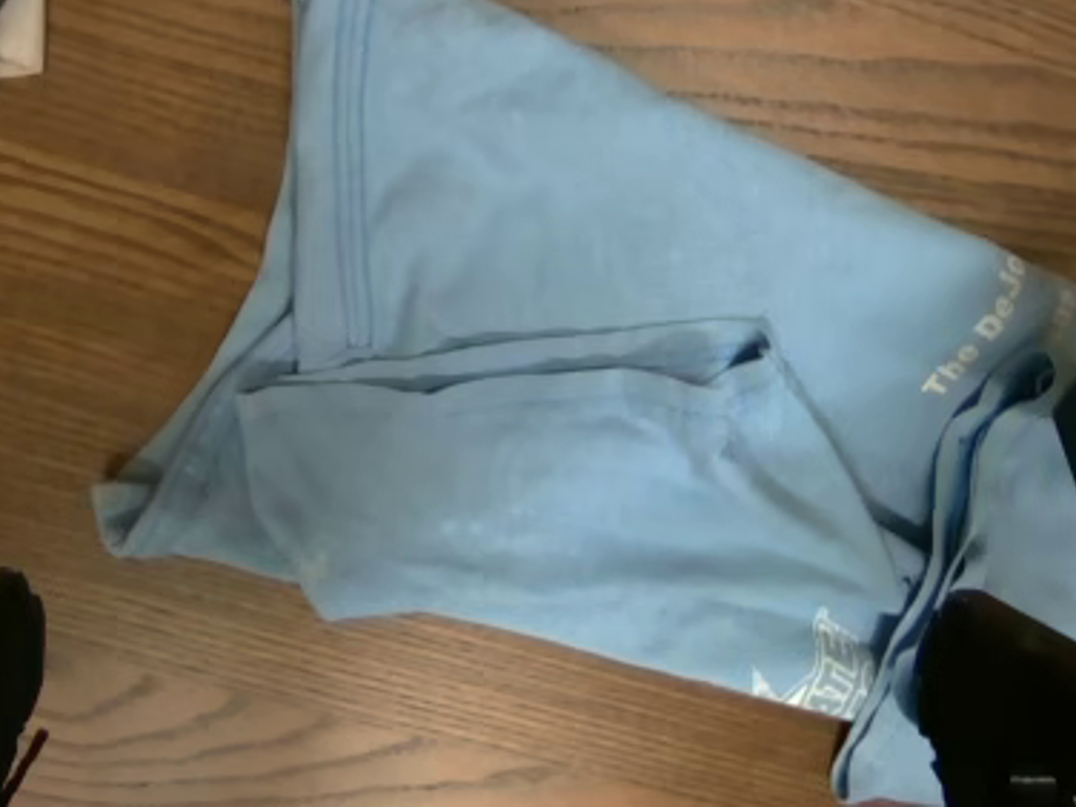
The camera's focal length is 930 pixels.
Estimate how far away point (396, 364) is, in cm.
29.9
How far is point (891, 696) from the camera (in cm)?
32.4
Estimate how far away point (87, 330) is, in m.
0.300
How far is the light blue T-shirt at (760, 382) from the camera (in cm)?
31.2
